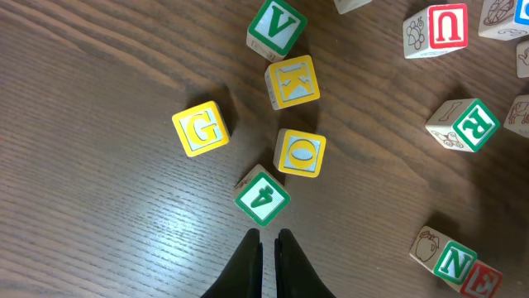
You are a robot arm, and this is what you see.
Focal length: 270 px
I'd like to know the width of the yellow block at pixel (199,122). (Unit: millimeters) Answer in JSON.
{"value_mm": 31}
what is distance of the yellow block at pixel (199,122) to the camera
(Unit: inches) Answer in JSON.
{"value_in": 7.0}
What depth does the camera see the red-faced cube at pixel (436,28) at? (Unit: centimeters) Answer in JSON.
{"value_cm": 18.7}
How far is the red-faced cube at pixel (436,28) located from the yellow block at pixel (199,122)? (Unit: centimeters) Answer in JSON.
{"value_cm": 17.7}
